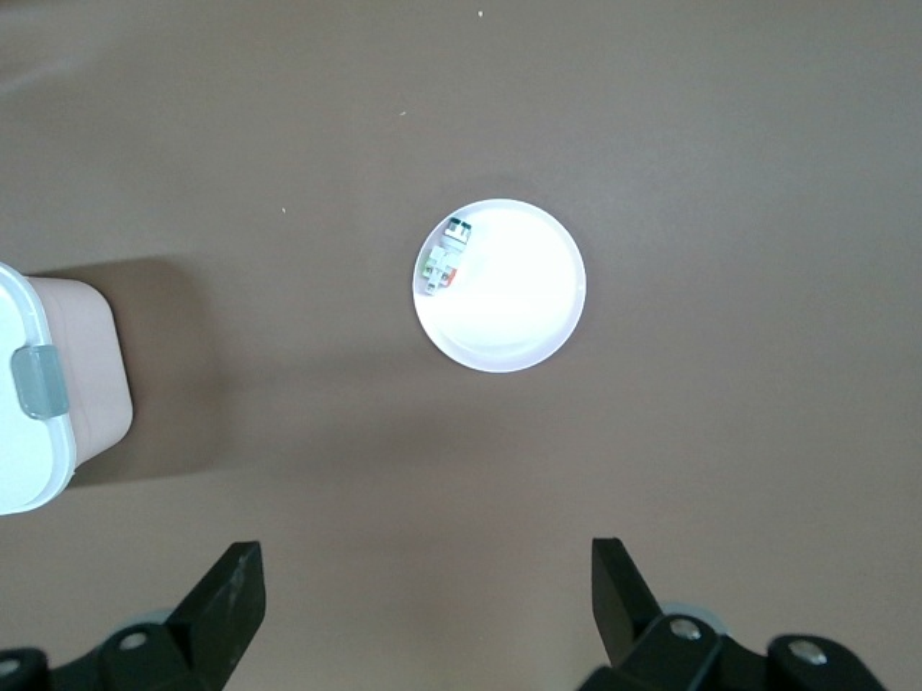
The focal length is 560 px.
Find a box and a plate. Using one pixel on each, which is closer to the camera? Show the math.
Box: pixel (42, 389), depth ≈ 49.2 cm
Plate: pixel (513, 318), depth ≈ 61.2 cm
Depths: 49.2 < 61.2
Closer to the camera: box
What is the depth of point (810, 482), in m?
0.62
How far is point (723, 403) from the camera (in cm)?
61.5
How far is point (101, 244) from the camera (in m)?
0.63
